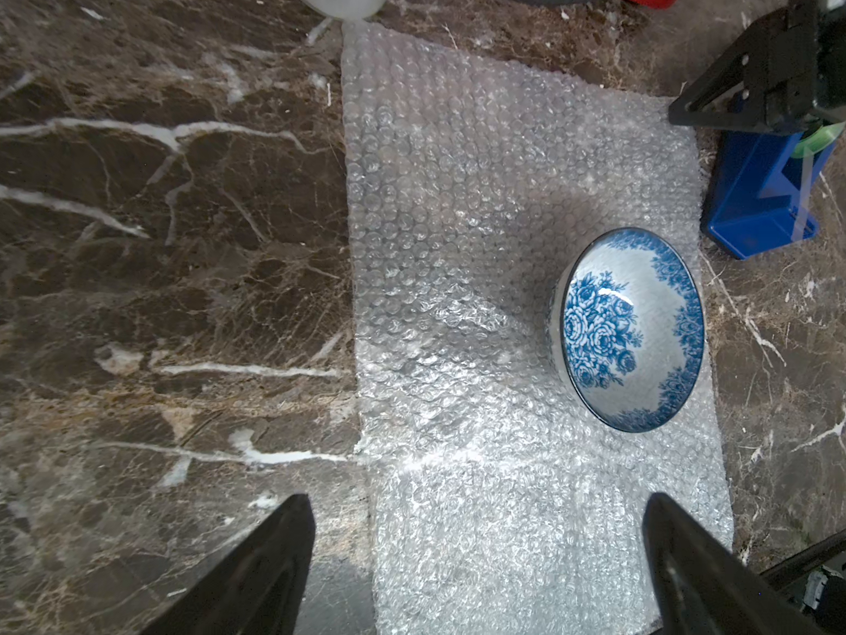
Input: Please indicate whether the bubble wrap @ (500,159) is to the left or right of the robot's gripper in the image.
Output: Right
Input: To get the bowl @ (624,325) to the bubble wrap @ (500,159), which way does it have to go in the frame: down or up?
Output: Up
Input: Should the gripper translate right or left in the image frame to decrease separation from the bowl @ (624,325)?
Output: Right
